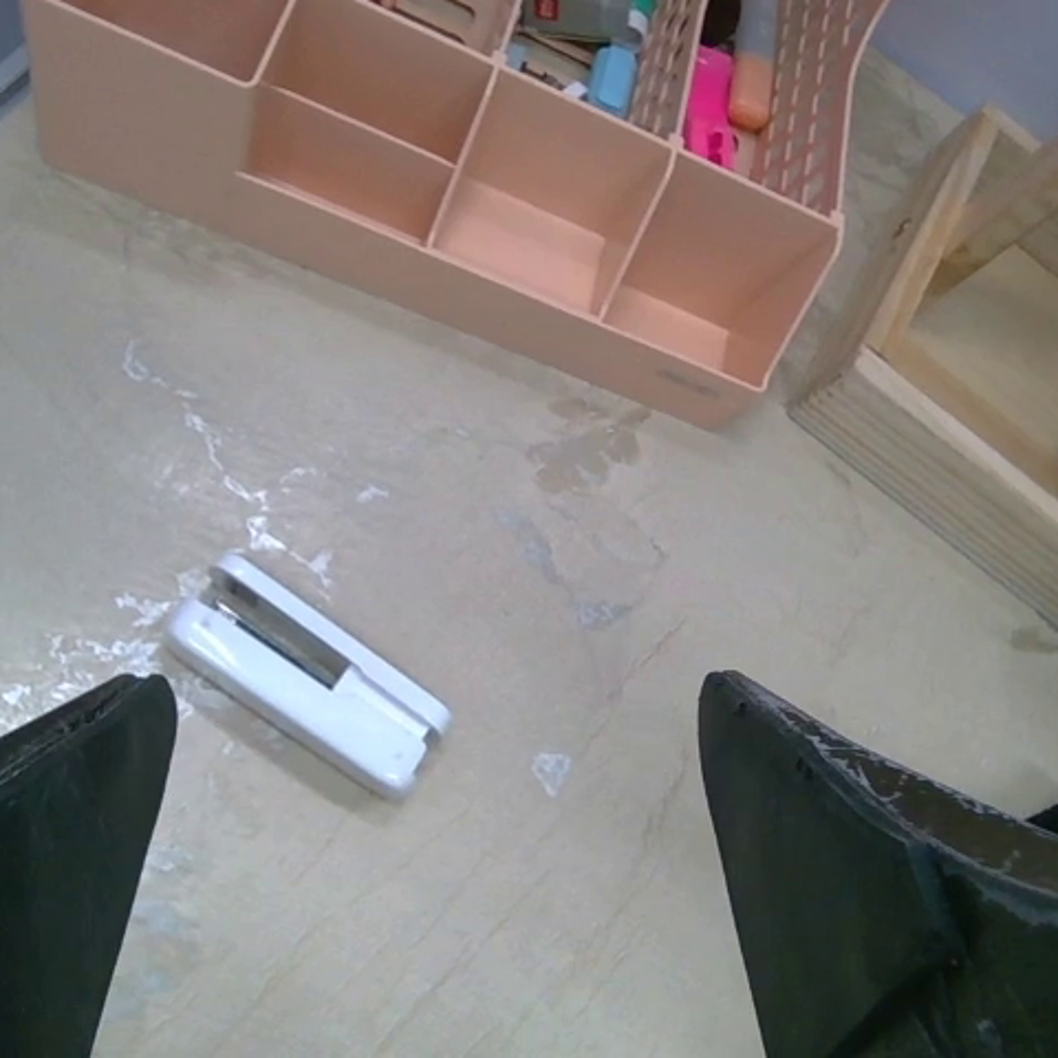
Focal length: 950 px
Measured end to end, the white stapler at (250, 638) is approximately 4 inches.
